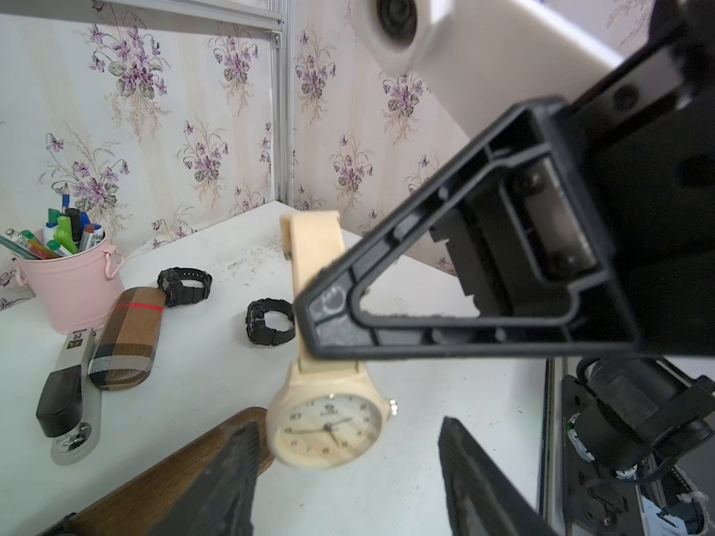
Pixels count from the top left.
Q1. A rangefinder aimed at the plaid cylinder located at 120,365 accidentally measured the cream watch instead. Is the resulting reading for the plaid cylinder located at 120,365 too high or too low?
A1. too low

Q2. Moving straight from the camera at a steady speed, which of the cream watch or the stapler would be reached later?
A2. the stapler

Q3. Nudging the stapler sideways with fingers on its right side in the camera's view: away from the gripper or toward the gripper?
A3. away from the gripper

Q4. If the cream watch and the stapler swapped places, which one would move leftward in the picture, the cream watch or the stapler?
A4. the cream watch

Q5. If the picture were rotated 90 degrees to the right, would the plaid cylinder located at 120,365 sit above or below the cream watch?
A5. above

